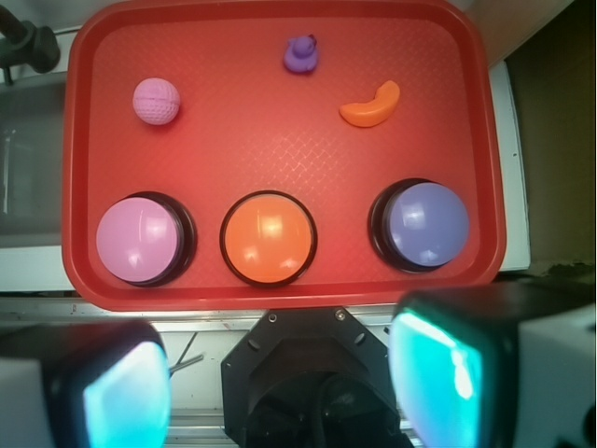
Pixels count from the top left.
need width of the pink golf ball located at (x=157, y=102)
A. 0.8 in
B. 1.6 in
B
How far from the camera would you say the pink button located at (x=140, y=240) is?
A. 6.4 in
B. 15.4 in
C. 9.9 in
C
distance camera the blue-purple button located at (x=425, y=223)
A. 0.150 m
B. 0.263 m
B
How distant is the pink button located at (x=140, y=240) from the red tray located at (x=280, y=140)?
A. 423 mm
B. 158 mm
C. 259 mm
B
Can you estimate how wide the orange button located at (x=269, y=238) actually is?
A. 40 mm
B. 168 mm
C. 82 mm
C
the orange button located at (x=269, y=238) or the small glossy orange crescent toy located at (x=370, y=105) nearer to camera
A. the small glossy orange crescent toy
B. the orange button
B
